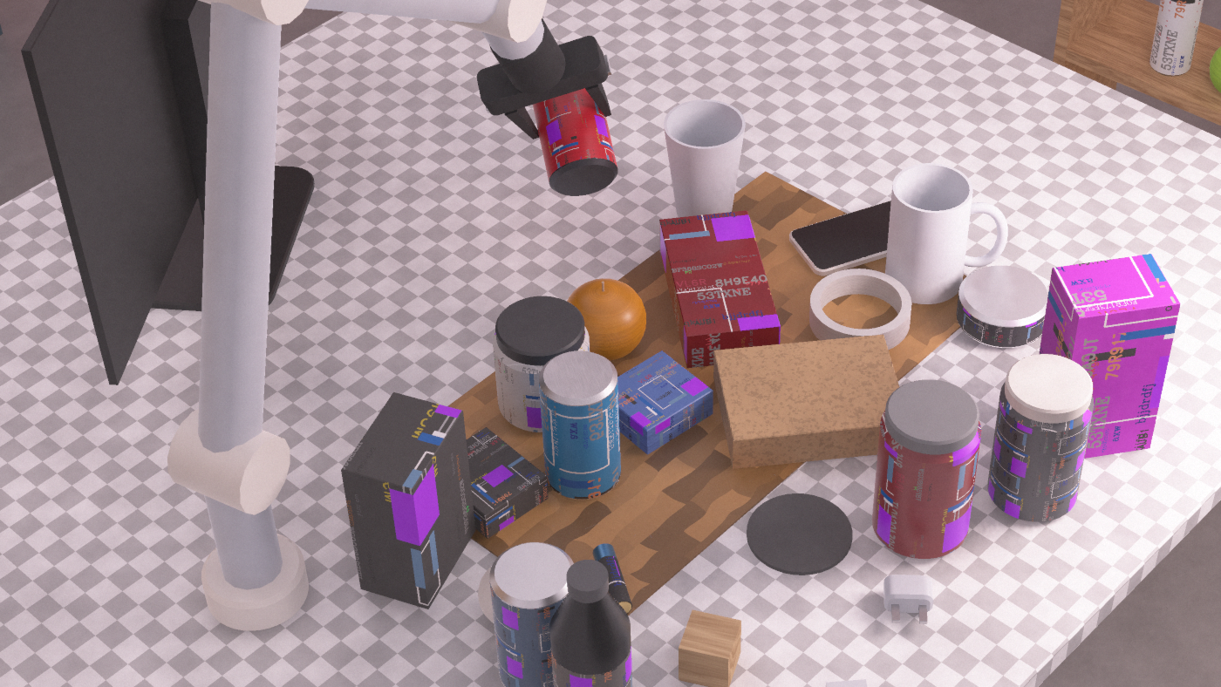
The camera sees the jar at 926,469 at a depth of 1.7 m.
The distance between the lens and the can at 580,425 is 1.7 m.
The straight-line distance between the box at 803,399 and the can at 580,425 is 0.2 m.
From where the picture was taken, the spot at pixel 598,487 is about 1.8 m away.
